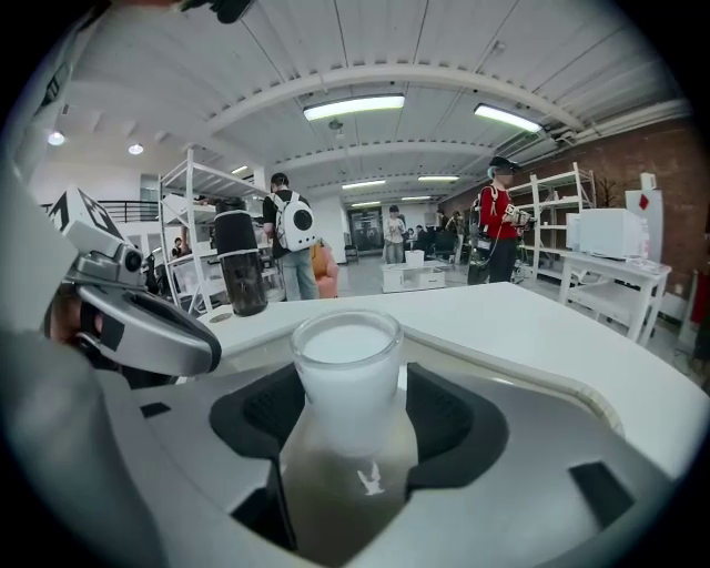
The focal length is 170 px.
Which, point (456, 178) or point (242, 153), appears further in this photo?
point (456, 178)

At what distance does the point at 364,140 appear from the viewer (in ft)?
9.028

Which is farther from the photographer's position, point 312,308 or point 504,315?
point 312,308

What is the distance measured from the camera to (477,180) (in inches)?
162.00

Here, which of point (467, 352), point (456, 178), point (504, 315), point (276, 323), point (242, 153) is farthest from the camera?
point (456, 178)

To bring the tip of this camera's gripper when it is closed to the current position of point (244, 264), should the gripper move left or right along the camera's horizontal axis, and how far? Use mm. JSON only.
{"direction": "left", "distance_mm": 221}

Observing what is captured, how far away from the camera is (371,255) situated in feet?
17.663

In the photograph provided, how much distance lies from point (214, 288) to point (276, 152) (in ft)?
9.771

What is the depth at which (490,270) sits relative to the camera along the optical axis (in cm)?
119.7

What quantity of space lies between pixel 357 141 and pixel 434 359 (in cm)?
390.0

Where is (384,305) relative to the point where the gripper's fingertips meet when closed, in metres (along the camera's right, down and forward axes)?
(0.065, -0.008, 0.214)

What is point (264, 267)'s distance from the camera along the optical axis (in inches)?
98.34

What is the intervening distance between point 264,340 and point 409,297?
0.280 m

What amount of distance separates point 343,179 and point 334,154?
1661 millimetres

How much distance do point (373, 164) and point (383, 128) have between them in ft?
5.154

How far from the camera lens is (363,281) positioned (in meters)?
3.497

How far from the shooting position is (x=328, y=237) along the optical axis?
517.7 centimetres

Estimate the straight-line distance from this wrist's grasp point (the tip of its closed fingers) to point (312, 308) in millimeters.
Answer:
253

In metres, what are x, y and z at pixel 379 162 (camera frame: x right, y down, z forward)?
(0.656, -3.073, 3.759)

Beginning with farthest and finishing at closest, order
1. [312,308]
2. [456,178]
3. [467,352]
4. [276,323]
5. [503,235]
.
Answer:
1. [456,178]
2. [503,235]
3. [312,308]
4. [276,323]
5. [467,352]

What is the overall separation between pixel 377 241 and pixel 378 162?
2.276m

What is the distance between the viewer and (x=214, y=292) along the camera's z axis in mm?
1353

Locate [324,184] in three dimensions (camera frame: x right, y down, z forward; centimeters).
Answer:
(-90.7, -297.8, 467.2)

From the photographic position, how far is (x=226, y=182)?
5.151ft

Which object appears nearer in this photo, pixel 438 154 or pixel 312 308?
pixel 312 308

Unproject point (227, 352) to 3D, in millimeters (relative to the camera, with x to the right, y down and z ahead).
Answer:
(-180, 100, 197)

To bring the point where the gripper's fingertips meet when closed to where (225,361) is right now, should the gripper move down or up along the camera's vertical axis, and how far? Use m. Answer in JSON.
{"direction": "down", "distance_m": 0.050}
